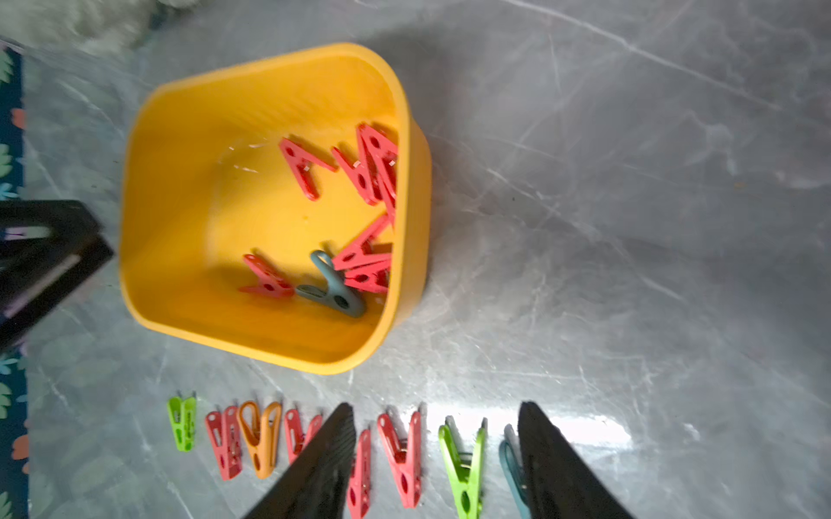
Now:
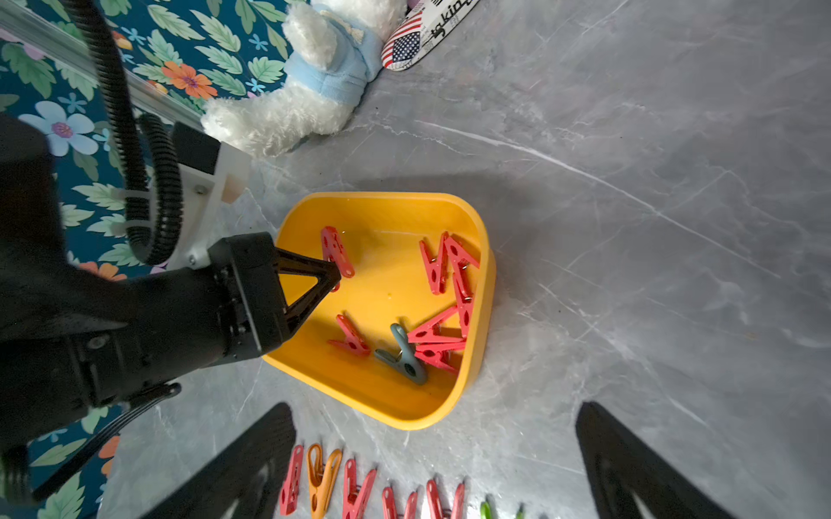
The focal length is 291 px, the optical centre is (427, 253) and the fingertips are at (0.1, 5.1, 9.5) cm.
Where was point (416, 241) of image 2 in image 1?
[328, 144]
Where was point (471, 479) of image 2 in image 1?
[427, 405]
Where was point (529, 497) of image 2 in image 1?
[490, 411]
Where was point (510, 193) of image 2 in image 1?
[442, 53]
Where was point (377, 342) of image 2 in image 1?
[301, 277]
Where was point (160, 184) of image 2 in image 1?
out of view
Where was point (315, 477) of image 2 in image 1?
[253, 435]
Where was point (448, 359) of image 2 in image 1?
[385, 280]
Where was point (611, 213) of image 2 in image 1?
[573, 59]
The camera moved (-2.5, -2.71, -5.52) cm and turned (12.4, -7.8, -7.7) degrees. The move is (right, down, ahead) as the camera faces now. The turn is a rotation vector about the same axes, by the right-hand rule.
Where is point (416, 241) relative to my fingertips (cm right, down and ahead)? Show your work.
Same point in image 1: (328, 144)
Lens distortion: small, but non-square pixels can throw off triangulation
Estimated depth ≈ 30.6 cm
Right of the camera ≈ -1.1 cm
Down from the camera ≈ -1.1 cm
Offset = (right, down, depth) − fingertips = (-1.1, -1.1, 30.6) − (0.1, 5.1, 9.5) = (-1.2, -6.2, 21.1) cm
Would the fingertips close on that exact spot? no
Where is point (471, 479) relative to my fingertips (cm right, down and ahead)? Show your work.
Same point in image 1: (427, 405)
Lens distortion: small
Corrected for the turn = (427, 405) rotated by (-12.4, 7.8, 7.7) degrees = (442, 499)
Parallax in x = 442 − 471 = -29 px
Pixels from centre = 442 − 427 = 15 px
Depth = (focal length × move right − pixels from centre × move ahead) ÷ parallax = (291 × (-2.5) − 15 × (-5.52)) ÷ (-29) = (-727.5 − (-82.8)) ÷ (-29) = -644.7 ÷ (-29) = 22.2 cm
Right of the camera ≈ 3.3 cm
Down from the camera ≈ 16.2 cm
Offset = (right, down, depth) − fingertips = (3.3, 16.2, 22.2) − (0.1, 5.1, 9.5) = (3.2, 11.1, 12.7) cm
Would the fingertips close on that exact spot? no
